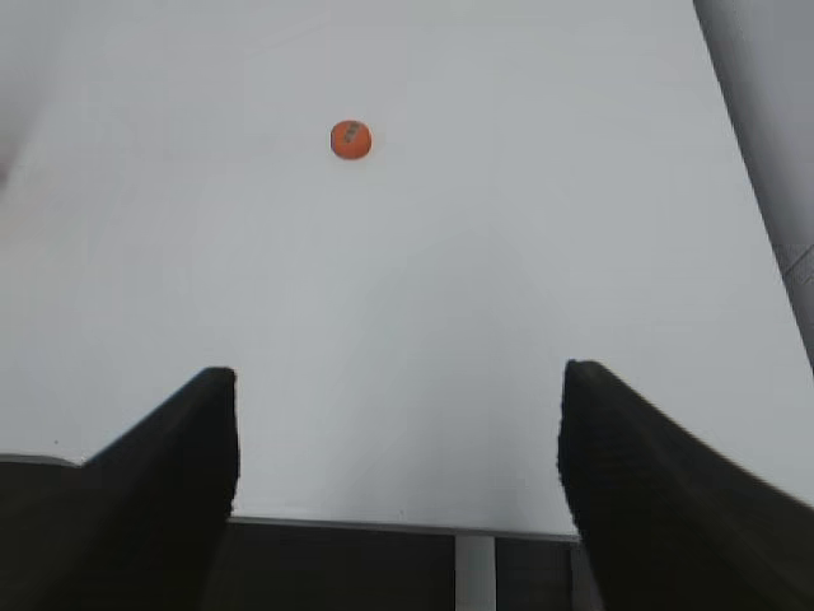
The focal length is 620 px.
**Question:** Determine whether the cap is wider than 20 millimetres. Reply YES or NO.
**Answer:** YES

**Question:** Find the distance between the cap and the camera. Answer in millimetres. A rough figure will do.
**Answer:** 447

